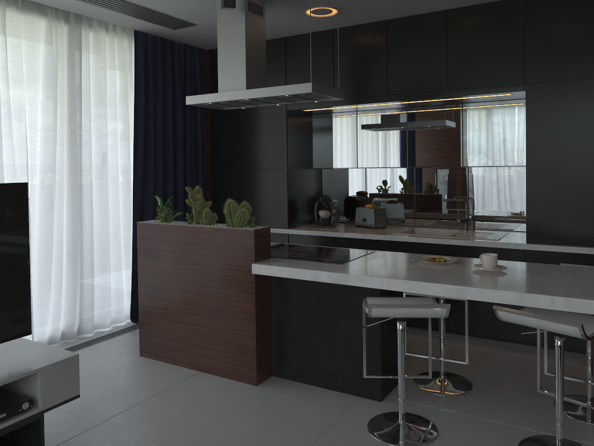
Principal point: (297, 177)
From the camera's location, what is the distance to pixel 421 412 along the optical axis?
9.14ft

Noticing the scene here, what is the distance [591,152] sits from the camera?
11.5 ft

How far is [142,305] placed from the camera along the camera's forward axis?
12.0 feet

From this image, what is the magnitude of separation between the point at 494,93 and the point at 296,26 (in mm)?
1737

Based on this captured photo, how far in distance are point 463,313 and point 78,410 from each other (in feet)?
9.08

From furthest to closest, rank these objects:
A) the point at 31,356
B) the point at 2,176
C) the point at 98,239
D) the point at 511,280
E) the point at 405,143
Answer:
1. the point at 405,143
2. the point at 98,239
3. the point at 2,176
4. the point at 511,280
5. the point at 31,356

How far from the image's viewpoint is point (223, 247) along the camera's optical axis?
3256 millimetres

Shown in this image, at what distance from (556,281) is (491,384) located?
3.17 ft

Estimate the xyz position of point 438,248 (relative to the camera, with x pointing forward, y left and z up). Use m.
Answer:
(4.08, -1.12, -0.56)

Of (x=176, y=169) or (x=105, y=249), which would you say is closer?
(x=105, y=249)

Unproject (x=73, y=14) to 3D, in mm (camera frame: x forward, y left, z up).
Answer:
(4035, 1761, 1282)

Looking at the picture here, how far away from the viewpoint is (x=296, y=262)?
3.14 meters

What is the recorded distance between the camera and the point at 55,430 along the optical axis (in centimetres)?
265

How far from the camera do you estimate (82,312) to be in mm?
4132

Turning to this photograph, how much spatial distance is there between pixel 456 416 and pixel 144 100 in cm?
346

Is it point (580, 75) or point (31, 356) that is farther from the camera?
point (580, 75)

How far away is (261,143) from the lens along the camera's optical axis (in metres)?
4.93

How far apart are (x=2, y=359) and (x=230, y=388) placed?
1.32 metres

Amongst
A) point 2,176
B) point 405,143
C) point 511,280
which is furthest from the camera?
point 405,143

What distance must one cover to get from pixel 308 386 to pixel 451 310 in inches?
58.1

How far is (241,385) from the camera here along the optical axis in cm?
317

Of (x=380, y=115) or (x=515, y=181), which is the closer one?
(x=515, y=181)

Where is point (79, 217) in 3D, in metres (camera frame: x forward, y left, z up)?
(4.04, 1.72, -0.32)
